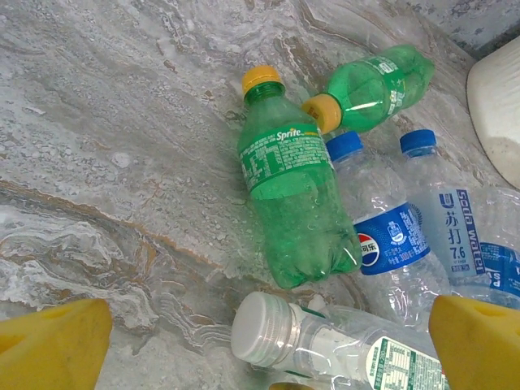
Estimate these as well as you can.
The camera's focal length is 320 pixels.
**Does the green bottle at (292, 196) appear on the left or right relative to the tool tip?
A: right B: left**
A

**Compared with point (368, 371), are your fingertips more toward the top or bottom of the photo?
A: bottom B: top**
B

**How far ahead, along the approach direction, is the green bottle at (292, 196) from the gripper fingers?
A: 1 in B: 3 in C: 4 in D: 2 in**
C

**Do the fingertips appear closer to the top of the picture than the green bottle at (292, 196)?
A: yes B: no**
B

